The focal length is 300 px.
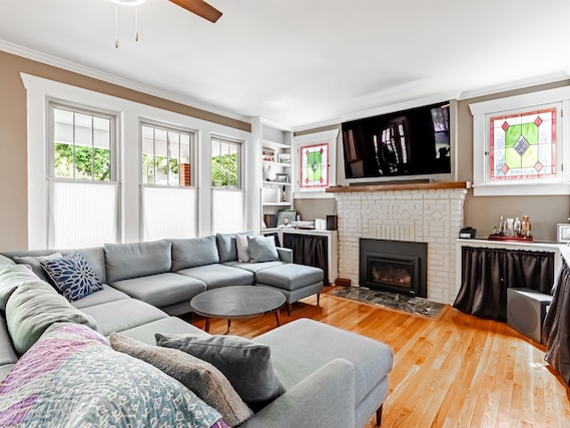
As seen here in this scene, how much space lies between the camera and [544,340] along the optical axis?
2529mm

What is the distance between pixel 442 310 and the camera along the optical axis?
3.52 m

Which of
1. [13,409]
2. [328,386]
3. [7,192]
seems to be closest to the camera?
[13,409]

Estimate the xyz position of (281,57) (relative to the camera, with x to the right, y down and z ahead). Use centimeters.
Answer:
(-2, -150, 292)

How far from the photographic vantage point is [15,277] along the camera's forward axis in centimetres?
181

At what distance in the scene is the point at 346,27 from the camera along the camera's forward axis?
241 cm

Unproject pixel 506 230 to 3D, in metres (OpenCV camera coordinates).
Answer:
(2.57, 0.19, 3.43)

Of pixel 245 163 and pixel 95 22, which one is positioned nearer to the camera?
pixel 95 22

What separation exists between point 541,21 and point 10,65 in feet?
14.7

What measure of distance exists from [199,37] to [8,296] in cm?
226

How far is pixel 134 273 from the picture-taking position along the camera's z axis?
3.30 metres

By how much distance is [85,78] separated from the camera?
331cm

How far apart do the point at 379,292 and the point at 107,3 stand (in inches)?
165

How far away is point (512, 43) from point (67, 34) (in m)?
3.79

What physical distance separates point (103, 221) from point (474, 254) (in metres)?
4.25

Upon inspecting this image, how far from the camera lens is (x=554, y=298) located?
7.79 feet

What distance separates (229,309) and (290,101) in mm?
2958

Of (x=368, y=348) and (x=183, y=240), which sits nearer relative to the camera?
(x=368, y=348)

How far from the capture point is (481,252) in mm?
3375

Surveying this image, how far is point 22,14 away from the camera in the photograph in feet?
7.80

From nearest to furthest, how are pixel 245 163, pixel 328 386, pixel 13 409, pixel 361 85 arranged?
pixel 13 409 < pixel 328 386 < pixel 361 85 < pixel 245 163

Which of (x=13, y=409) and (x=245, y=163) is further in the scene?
(x=245, y=163)

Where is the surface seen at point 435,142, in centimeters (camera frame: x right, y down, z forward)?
(193, -91, 383)
